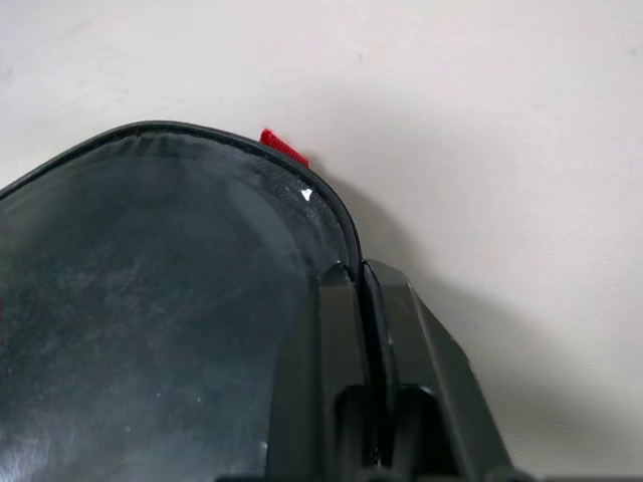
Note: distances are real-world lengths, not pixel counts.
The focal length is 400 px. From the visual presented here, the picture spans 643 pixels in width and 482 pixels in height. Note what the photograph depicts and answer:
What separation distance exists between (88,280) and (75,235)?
21 mm

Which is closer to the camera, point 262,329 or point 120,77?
point 262,329

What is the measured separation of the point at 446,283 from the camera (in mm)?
122

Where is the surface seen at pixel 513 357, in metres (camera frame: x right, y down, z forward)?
(0.055, 0.033, 0.109)

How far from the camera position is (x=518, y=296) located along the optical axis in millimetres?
117

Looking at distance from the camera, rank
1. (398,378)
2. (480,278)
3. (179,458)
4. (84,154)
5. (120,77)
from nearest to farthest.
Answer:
(398,378), (179,458), (480,278), (84,154), (120,77)

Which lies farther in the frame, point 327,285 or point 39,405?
point 39,405

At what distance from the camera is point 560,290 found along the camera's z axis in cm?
11.6

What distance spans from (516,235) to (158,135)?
130mm

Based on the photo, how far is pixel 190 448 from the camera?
0.300ft

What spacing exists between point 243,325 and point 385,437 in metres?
0.05

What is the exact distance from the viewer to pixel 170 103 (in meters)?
0.19

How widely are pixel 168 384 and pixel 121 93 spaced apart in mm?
166

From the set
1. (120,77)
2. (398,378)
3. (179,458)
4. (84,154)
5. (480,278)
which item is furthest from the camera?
(120,77)

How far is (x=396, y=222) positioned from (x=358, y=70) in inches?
3.20

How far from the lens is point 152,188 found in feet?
0.44

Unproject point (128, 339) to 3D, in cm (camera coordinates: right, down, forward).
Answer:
(-5.3, 2.8, 11.0)

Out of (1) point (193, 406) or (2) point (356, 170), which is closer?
(1) point (193, 406)

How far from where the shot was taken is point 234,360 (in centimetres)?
9.9

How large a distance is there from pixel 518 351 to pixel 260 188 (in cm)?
8.8

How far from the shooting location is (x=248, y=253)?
113 millimetres

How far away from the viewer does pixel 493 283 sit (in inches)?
4.72

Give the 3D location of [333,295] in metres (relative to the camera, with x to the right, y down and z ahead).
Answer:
(0.003, 0.011, 0.077)
